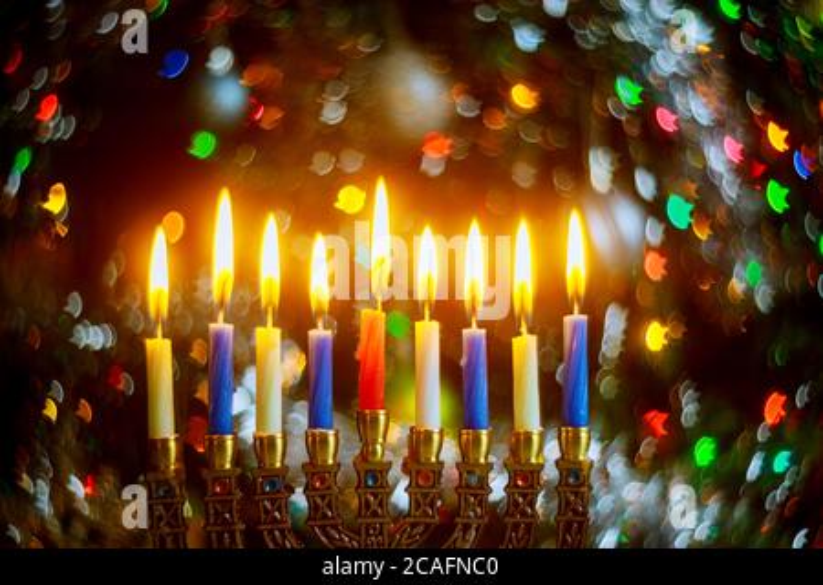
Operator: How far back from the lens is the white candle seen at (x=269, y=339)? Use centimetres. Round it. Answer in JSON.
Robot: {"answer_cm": 92}
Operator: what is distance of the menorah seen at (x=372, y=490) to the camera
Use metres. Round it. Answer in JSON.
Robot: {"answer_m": 0.93}
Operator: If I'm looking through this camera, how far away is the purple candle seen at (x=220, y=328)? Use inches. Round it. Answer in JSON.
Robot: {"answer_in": 36}
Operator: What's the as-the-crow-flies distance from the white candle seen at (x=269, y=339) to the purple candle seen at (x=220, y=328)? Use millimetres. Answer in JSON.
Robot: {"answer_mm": 20}
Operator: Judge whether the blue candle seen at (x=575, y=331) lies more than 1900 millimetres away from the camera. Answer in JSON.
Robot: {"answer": false}
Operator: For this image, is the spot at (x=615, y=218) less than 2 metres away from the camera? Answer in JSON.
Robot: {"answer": true}
